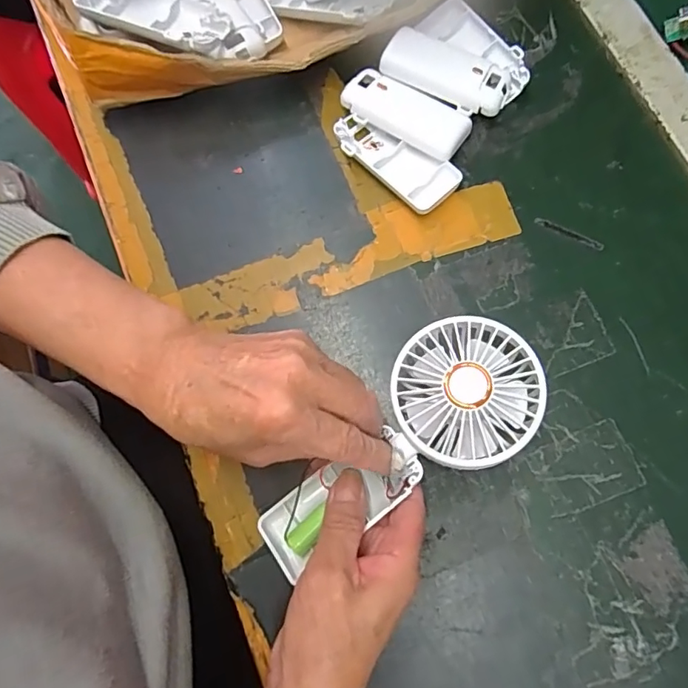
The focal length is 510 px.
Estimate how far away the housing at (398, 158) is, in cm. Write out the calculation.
Edges: (345, 116), (446, 199)
Real span ≈ 9.5 cm
Apparent span = √((446 - 345)² + (199 - 116)²) = 131 px
Distance from the camera = focal length × real span / apparent span = 510 × 9.5 / 131 = 37.0 cm
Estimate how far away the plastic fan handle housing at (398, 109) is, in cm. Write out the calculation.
Edges: (347, 82), (463, 143)
Real span ≈ 9.6 cm
Apparent span = √((463 - 347)² + (143 - 82)²) = 131 px
Distance from the camera = focal length × real span / apparent span = 510 × 9.6 / 131 = 37.4 cm
